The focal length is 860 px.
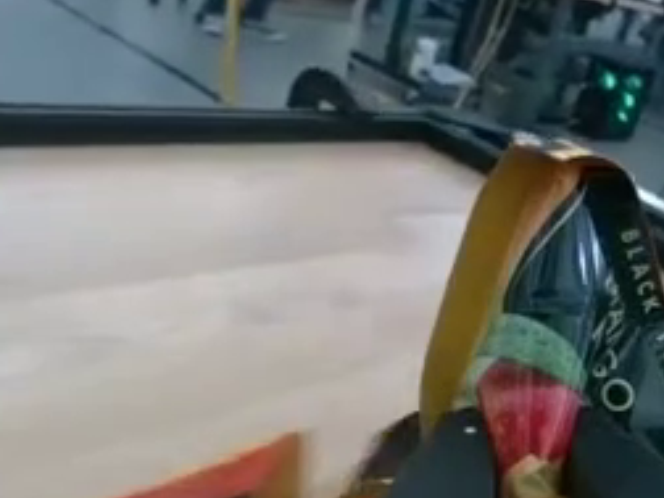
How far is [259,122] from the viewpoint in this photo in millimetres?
612

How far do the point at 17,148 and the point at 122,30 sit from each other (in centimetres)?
416.7

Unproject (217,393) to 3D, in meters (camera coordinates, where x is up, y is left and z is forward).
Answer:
(-0.054, 0.041, 0.320)

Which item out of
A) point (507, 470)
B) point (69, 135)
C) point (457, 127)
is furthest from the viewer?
point (457, 127)

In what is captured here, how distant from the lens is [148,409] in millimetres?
302

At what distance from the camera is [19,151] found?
0.492 m

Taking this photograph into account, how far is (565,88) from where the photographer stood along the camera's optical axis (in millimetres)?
5240

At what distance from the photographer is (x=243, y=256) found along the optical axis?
43.5 centimetres

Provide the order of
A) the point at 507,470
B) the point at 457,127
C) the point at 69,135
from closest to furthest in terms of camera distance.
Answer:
1. the point at 507,470
2. the point at 69,135
3. the point at 457,127

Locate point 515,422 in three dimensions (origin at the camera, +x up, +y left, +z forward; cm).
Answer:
(-1.9, -2.0, 9.2)

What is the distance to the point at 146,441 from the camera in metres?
0.286

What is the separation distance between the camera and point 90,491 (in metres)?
0.259

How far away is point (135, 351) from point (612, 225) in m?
0.253

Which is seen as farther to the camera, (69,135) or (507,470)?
(69,135)

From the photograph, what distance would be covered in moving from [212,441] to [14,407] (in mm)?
64

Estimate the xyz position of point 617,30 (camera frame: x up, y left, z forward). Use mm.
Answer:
(1339, -1753, 5106)

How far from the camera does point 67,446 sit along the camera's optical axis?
0.904 feet

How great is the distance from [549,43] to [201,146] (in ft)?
16.104

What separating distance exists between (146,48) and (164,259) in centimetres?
406.7

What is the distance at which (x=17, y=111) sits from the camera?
1.630 ft

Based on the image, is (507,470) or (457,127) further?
(457,127)

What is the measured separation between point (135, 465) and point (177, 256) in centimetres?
15.8
